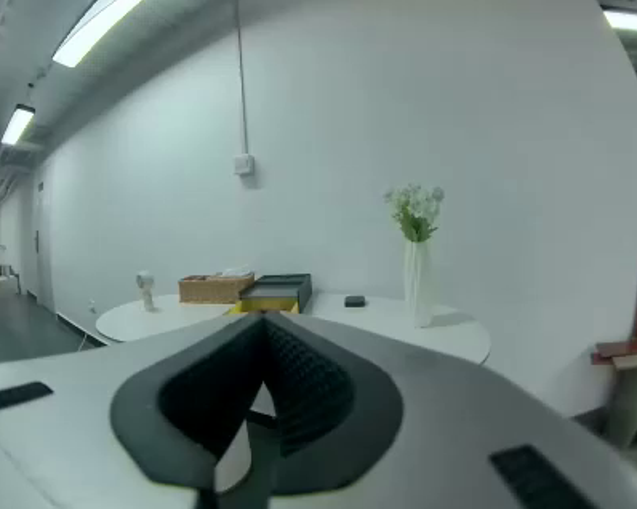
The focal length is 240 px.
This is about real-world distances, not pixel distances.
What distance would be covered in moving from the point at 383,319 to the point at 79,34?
227.5 cm

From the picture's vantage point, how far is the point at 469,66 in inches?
29.68

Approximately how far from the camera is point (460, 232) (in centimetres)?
86.7

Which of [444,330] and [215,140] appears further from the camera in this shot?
[215,140]

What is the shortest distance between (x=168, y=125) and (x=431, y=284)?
1.65m

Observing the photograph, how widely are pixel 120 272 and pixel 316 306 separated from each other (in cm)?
161.3

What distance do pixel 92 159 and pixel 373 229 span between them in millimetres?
2634

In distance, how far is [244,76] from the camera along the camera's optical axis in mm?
1031

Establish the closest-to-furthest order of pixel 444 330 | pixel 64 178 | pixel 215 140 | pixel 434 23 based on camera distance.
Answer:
pixel 444 330 < pixel 434 23 < pixel 215 140 < pixel 64 178

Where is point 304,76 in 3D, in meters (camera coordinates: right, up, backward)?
(-0.029, 0.827, -0.946)

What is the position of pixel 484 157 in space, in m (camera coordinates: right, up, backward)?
(0.633, 0.322, -0.805)

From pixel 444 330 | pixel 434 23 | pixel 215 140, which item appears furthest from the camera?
pixel 215 140

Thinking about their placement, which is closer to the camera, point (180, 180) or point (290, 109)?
point (290, 109)

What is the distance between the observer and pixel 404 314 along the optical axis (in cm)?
75.0

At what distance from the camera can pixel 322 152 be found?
973 mm

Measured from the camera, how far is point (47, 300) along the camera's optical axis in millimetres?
2352

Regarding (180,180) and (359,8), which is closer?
(359,8)

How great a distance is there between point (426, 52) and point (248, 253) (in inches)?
47.51

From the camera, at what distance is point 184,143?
1.19 meters

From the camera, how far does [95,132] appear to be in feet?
5.16

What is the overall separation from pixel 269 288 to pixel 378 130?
750 millimetres

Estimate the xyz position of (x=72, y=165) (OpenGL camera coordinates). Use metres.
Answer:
(-2.853, 0.915, -1.791)

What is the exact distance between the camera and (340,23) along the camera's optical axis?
85.7 cm
